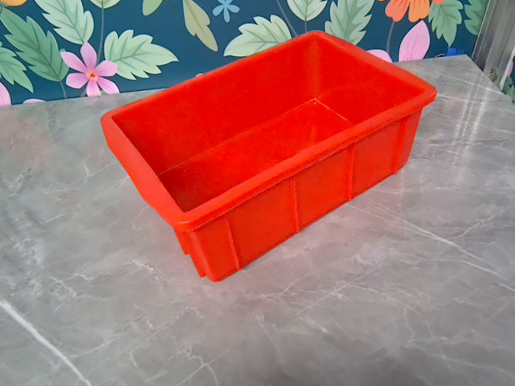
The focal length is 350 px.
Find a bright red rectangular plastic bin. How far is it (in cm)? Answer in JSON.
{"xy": [261, 142], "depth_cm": 30.7}
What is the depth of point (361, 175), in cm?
24.9
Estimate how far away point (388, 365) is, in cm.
18.4
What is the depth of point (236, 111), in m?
0.296
